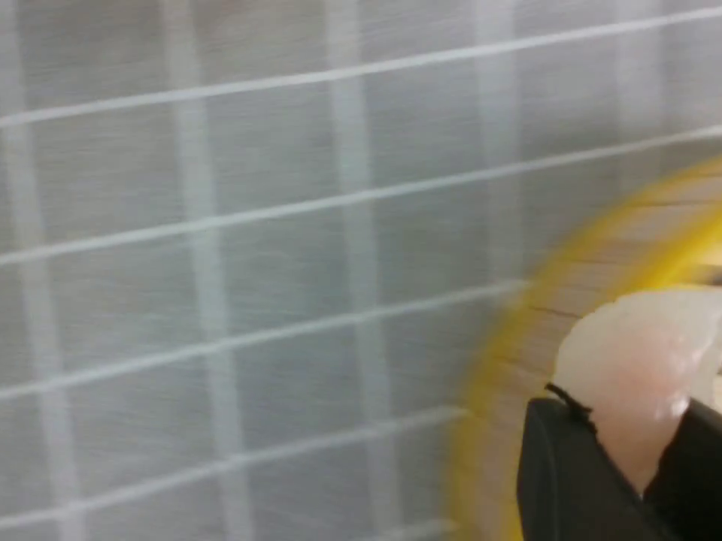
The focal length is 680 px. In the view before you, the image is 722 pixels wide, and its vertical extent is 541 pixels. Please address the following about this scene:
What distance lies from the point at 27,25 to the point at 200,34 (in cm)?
4.8

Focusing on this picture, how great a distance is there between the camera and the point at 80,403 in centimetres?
20.6

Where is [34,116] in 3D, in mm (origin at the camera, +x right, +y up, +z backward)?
(-95, 45, -197)

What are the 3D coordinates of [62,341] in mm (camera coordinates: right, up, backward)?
(-90, -21, -204)

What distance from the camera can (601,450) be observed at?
0.320ft

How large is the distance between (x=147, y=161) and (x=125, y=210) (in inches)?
0.65

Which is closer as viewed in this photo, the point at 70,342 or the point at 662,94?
the point at 70,342

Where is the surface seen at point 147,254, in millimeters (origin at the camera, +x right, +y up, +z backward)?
(-66, 5, -207)

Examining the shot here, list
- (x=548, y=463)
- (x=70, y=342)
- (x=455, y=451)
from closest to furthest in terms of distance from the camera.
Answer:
(x=548, y=463) < (x=70, y=342) < (x=455, y=451)

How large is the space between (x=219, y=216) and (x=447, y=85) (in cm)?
8.4

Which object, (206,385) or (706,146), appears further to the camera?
(706,146)

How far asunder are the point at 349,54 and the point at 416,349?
3.84 inches

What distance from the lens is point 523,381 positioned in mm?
198

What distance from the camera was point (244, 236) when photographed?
0.213 m

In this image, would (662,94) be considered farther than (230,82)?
Yes

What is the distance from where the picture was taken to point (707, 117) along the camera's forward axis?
0.239 m

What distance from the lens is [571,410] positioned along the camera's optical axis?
109 millimetres

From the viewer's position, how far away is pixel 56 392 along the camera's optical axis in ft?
0.671

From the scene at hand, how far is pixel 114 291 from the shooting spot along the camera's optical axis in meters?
0.206

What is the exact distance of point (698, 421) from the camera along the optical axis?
4.15 inches

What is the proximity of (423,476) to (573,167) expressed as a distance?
0.116m

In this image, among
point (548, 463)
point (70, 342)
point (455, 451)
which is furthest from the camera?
point (455, 451)

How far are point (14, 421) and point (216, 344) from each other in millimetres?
63
